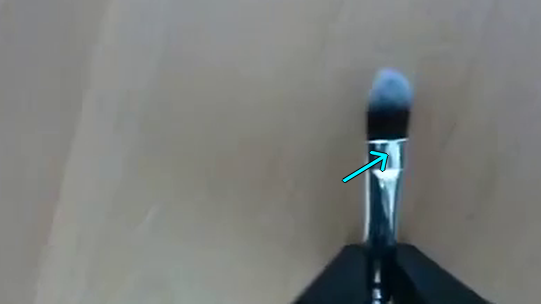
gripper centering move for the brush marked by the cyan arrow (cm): right: 0.0, up: 3.1
